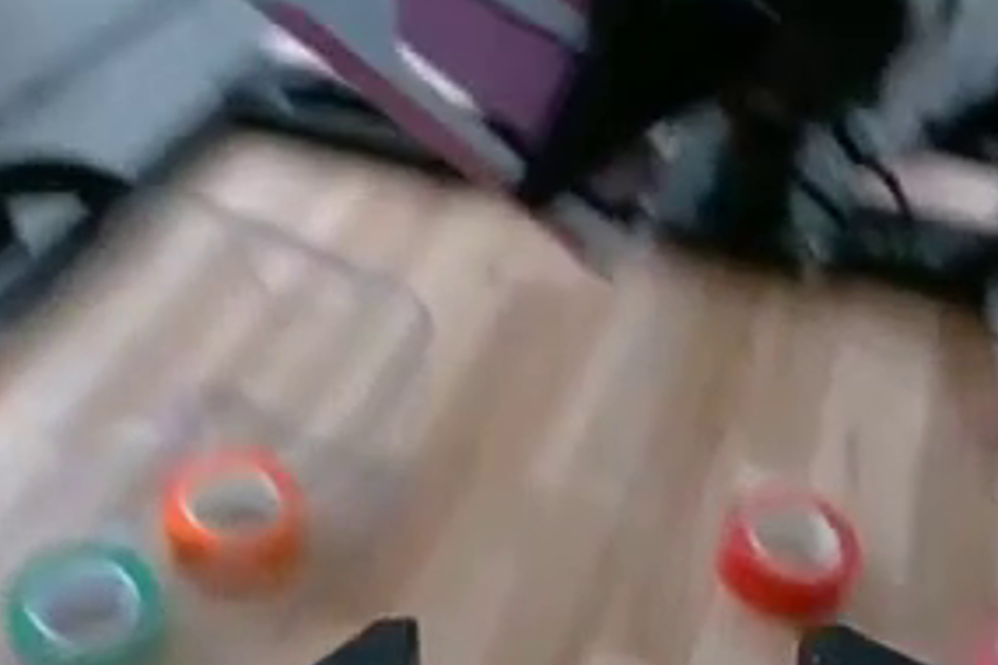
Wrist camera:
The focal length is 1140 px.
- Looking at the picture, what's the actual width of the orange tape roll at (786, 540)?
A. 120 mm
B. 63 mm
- B. 63 mm
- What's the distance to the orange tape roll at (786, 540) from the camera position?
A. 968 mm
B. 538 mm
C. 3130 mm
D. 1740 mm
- B. 538 mm
